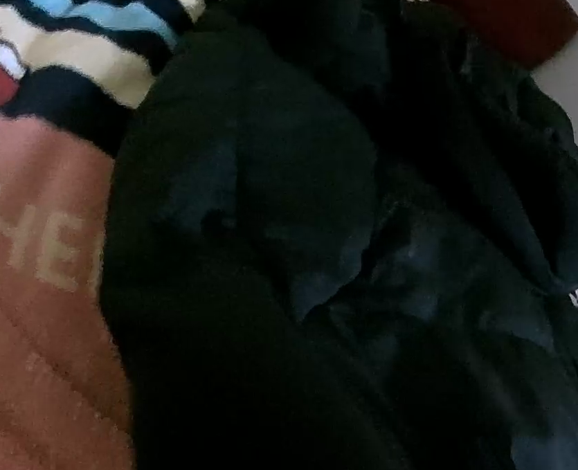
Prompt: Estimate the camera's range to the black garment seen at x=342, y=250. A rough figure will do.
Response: I'd estimate 153 millimetres.

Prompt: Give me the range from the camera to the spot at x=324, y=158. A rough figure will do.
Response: Roughly 192 millimetres from the viewpoint.

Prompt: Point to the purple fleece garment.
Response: There isn't a purple fleece garment in this view.

